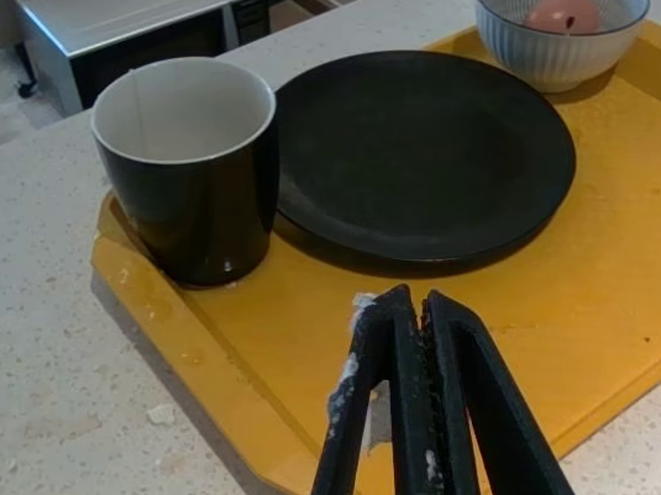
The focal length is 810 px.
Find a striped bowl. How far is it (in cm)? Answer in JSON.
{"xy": [554, 58], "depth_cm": 52.6}
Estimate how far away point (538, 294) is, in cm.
44.9
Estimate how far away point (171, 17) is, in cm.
173.5
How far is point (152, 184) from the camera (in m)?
0.383
